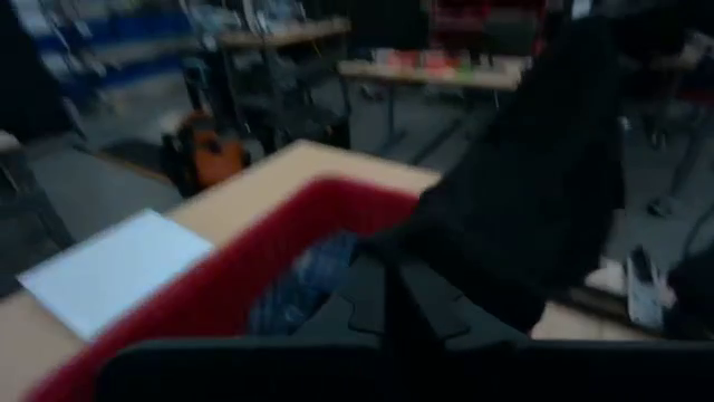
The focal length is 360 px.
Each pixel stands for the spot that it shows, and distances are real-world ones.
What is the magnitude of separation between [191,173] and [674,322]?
2690 millimetres

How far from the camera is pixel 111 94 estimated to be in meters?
4.506

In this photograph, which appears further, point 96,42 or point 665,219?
point 96,42

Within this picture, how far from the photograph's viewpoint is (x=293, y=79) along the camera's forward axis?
11.588ft

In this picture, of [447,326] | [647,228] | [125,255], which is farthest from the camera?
[647,228]

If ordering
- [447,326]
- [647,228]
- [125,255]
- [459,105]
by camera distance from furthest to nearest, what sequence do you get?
[459,105], [647,228], [125,255], [447,326]

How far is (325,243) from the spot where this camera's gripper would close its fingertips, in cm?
56.6

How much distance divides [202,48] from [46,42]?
2.005m

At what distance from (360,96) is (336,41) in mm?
846

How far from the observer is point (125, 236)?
0.830 m

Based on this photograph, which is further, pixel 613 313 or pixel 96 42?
pixel 96 42

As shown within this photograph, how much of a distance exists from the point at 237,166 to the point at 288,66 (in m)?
1.501

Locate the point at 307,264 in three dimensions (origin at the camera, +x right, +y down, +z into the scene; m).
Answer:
(-0.092, 0.105, 0.637)

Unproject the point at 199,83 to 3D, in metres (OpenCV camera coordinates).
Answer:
(-1.668, -1.255, 3.726)

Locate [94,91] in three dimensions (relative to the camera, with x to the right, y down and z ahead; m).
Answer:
(-3.258, -1.387, 4.381)

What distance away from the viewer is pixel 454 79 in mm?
2501

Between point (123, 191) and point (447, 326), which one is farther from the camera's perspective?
point (123, 191)

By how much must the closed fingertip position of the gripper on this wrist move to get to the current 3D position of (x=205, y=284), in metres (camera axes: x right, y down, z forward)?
(-0.230, 0.095, 0.403)

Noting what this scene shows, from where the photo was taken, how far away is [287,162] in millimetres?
1219

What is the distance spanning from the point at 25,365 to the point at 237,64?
3.586 m

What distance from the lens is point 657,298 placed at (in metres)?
0.699

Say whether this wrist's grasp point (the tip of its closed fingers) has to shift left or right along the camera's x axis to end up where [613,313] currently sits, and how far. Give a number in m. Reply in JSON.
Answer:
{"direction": "right", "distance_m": 0.480}

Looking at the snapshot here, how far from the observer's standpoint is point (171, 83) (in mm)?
5053

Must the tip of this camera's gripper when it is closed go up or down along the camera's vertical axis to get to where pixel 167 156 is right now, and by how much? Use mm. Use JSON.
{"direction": "up", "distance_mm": 372}

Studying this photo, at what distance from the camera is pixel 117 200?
261.6 centimetres

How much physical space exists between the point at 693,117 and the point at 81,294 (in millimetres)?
4285

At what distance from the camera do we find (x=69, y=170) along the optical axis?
307.8 cm
